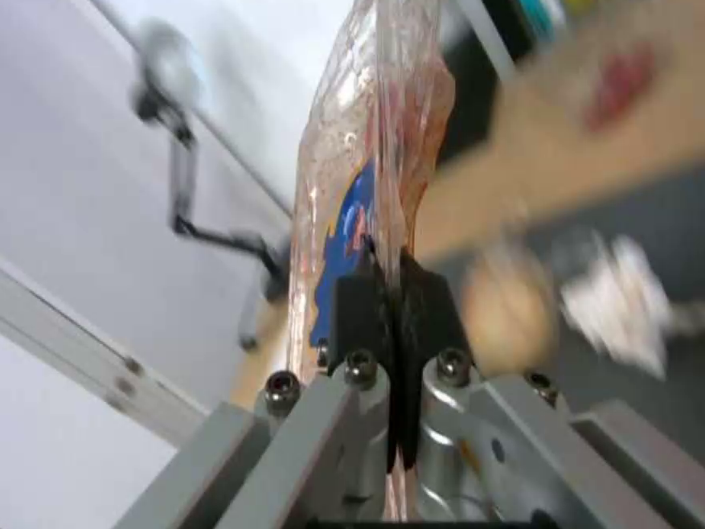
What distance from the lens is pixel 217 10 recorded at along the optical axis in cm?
75.8

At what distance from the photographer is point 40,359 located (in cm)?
96.0

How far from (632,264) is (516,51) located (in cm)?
49.1

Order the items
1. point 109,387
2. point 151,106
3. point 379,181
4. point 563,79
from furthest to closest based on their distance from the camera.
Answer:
point 109,387
point 151,106
point 563,79
point 379,181

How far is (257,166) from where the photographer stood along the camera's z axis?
3.313ft

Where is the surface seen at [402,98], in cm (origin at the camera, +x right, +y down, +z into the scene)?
(1.9, -4.6, 14.8)

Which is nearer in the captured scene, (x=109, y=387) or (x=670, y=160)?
(x=670, y=160)

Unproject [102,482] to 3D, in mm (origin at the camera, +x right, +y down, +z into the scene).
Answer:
(-708, 464, 1090)

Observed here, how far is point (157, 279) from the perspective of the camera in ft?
3.842

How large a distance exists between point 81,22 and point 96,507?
1.006m

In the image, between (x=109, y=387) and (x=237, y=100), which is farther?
(x=109, y=387)

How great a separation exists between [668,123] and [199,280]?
46.96 inches

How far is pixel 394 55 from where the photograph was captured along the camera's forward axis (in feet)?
0.484

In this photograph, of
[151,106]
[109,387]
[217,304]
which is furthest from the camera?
[217,304]

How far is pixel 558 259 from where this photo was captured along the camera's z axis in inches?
15.50

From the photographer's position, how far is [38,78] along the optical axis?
994 mm

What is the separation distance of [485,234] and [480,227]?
0.017 metres

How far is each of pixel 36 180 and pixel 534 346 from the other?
1191 mm

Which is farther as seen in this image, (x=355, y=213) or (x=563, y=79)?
(x=563, y=79)

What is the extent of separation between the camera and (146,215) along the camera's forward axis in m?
1.169

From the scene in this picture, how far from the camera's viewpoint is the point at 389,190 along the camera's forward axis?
0.143 m

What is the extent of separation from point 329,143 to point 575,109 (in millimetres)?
420

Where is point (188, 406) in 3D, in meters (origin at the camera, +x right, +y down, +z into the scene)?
(-0.494, 0.322, 1.169)
